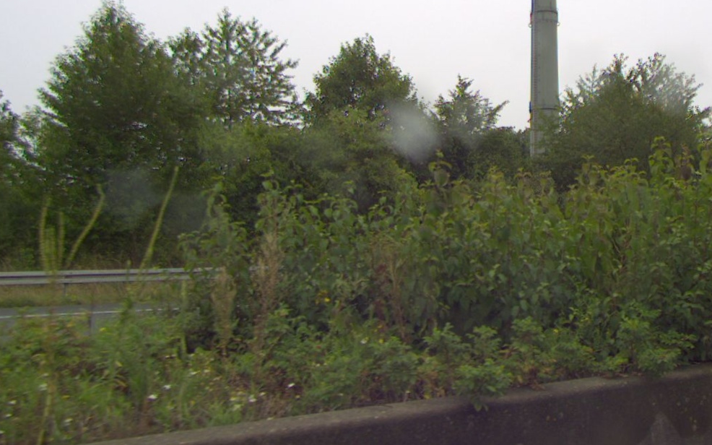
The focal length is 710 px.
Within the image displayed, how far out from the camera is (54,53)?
75.8ft

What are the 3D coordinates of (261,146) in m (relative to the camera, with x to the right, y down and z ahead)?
(-3.04, -2.42, 23.78)

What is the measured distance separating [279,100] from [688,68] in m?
19.4

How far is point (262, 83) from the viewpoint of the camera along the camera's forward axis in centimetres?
3350

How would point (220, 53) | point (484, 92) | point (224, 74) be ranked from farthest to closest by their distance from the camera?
point (484, 92) > point (220, 53) > point (224, 74)

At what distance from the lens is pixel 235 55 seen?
107 ft

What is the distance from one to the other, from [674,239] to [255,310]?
2351mm

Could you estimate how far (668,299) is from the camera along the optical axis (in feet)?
10.8

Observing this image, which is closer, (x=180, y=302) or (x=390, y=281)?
(x=390, y=281)

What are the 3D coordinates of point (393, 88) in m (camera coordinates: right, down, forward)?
(1.87, -6.31, 34.87)

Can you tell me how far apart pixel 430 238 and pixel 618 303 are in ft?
3.33

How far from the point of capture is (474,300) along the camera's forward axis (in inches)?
135

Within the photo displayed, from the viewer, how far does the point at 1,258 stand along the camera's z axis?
21.3 meters

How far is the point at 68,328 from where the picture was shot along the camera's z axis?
11.8 m

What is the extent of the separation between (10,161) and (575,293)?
2177cm

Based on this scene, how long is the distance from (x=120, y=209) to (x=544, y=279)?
67.6 ft

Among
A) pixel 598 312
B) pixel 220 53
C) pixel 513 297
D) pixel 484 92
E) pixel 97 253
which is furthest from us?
pixel 484 92

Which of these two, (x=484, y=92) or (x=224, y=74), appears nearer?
(x=224, y=74)

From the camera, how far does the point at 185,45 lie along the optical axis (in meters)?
31.4

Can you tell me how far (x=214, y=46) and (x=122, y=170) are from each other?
12.5 meters

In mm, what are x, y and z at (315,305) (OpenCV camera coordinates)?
(-201, 417, 3778)

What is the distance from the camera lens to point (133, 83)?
72.9 feet

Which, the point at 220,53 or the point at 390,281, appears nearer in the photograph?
the point at 390,281
